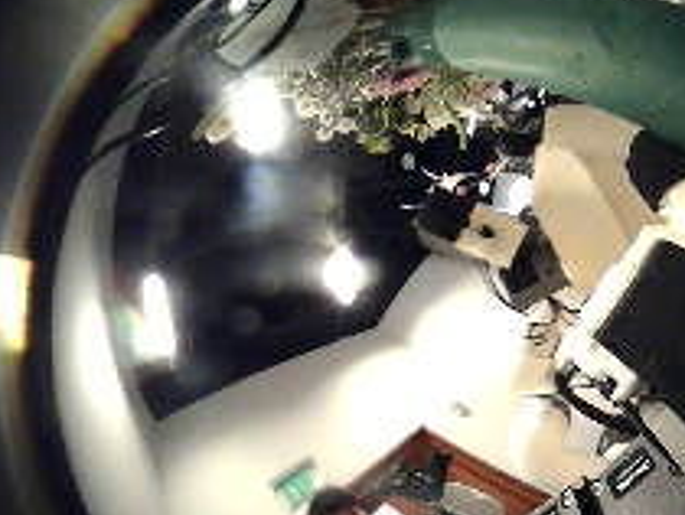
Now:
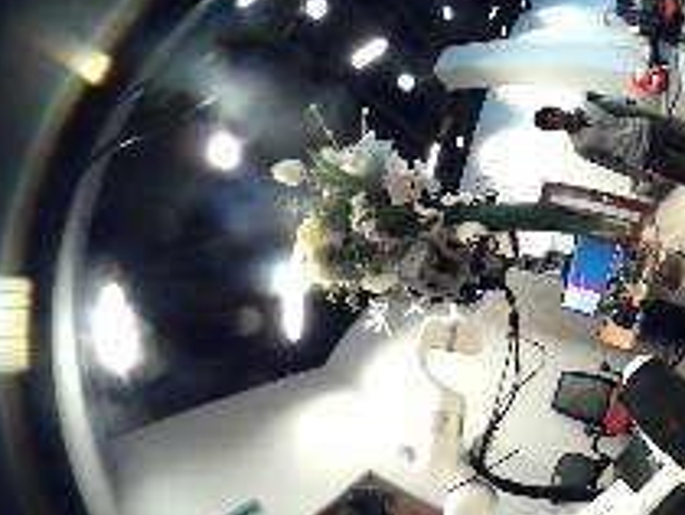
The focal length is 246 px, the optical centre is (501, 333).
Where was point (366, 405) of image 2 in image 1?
[420, 361]
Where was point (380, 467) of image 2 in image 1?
[432, 422]
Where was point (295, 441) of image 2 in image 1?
[348, 400]
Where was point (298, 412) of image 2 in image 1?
[351, 373]
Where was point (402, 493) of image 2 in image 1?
[454, 450]
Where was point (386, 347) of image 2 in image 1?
[438, 304]
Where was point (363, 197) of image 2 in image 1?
moved
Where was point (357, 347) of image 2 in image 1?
[409, 306]
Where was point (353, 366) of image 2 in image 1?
[406, 325]
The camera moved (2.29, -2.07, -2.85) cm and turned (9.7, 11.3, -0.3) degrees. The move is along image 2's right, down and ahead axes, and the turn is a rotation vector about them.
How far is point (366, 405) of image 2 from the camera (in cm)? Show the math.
Same point in image 1: (420, 361)
Lens distortion: too large to triangulate
Depth: about 205.0 cm
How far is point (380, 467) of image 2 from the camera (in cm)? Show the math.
Same point in image 1: (432, 422)
Lens distortion: too large to triangulate
Depth: about 152.2 cm
